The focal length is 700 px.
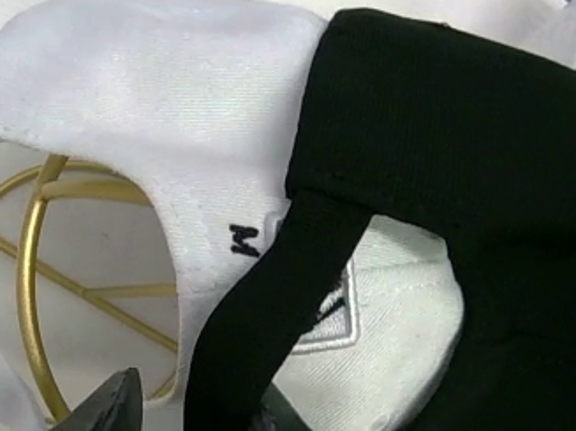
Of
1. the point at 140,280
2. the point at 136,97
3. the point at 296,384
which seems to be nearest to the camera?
the point at 296,384

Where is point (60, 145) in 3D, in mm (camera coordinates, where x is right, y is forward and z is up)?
(-56, 169, 17)

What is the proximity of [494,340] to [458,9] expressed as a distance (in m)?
0.42

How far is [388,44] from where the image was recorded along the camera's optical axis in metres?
0.17

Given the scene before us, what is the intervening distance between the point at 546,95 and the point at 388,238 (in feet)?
0.17

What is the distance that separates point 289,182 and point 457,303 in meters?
0.05

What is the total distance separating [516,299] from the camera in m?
0.17

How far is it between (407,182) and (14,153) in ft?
0.85

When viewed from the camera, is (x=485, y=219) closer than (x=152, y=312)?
Yes

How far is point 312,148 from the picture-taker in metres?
0.16

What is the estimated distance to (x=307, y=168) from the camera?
0.16 metres

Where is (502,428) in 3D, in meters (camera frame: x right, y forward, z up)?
(0.054, 0.174, -0.053)

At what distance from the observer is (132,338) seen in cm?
37.9

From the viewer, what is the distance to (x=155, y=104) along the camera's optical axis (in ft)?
0.57

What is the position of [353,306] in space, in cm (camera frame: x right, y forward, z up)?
(1.5, 15.8, -2.1)

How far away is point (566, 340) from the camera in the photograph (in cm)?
18.0

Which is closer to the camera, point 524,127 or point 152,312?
point 524,127

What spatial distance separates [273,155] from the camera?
0.17 meters

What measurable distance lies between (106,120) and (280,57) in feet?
0.15

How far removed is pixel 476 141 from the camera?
0.543ft

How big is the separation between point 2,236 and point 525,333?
267 mm

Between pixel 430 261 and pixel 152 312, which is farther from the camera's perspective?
pixel 152 312

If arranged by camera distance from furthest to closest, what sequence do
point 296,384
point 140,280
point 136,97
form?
1. point 140,280
2. point 136,97
3. point 296,384
